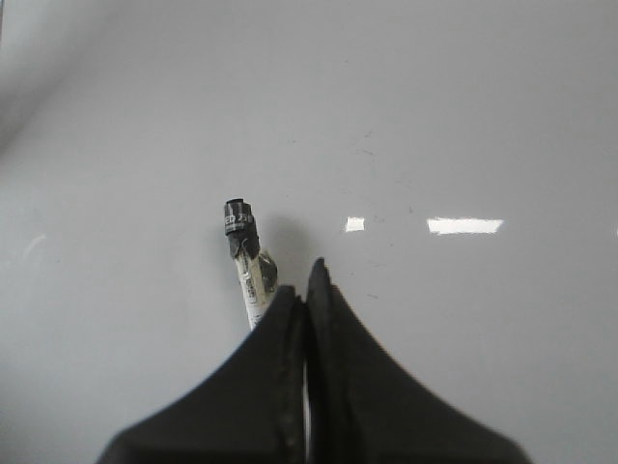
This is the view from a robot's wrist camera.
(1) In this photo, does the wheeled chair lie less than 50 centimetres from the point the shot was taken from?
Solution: Wheeled chair not visible.
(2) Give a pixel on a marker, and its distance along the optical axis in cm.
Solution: (249, 275), 32.8 centimetres
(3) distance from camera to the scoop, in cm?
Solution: Not visible.
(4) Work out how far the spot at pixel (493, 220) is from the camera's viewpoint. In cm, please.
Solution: 35.8 centimetres.
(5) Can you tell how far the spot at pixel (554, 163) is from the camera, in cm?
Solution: 36.2 centimetres.
